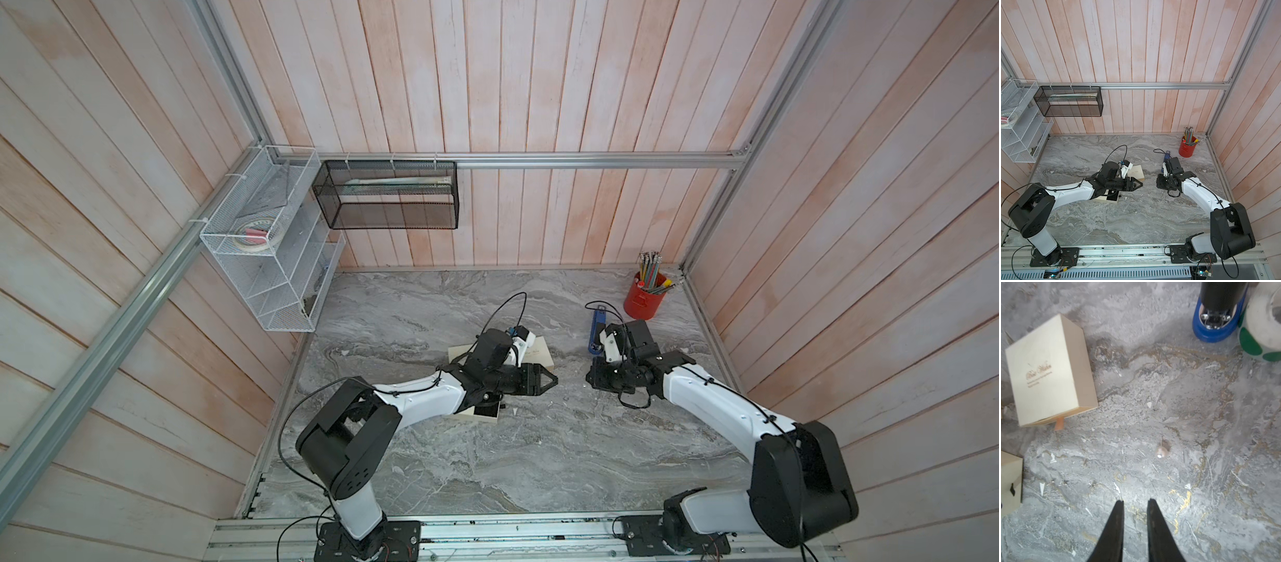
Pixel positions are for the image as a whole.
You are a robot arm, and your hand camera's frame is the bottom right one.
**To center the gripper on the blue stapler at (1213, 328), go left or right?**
right

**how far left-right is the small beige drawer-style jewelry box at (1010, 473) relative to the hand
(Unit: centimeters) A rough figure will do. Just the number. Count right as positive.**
-18

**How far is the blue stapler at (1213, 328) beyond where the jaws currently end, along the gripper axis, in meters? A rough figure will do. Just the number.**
0.09

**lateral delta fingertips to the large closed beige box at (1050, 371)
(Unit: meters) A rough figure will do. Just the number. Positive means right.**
-0.10

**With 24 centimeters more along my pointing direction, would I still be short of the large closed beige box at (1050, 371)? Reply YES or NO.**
NO.

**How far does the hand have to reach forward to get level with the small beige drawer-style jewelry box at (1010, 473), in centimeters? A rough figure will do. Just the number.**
11

